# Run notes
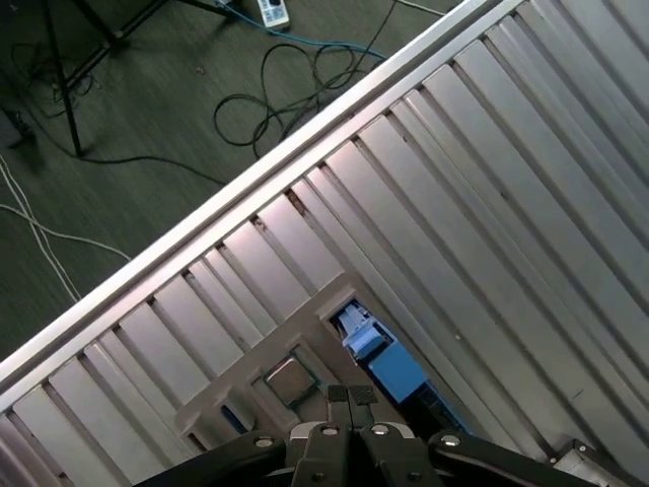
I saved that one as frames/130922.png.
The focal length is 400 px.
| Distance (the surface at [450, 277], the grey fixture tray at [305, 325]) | 142 millimetres |
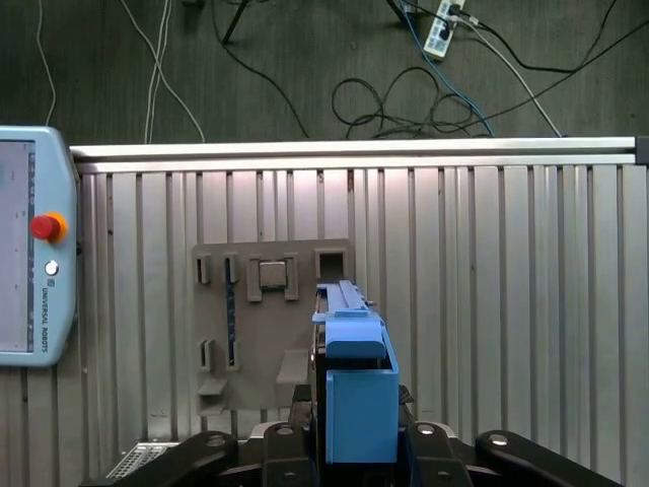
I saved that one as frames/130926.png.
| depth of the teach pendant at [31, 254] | 495 millimetres |
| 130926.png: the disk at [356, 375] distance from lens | 116 millimetres |
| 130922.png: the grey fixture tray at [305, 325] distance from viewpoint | 361 millimetres |
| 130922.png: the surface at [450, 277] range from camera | 377 millimetres |
